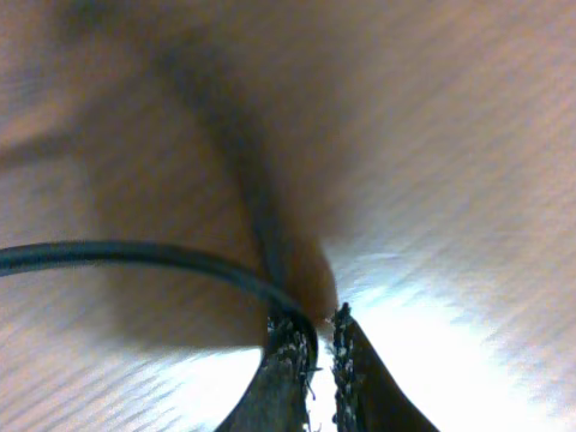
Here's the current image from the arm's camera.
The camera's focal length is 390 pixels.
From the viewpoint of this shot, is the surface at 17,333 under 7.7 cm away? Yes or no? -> no
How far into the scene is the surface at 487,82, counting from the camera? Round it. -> I'd estimate 9 cm.
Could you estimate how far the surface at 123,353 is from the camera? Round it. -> Close to 10 cm.
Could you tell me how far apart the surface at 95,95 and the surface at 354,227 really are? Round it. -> Best guess: 7 cm.
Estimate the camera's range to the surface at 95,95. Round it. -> 9 cm or so.
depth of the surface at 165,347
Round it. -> 10 cm, roughly.
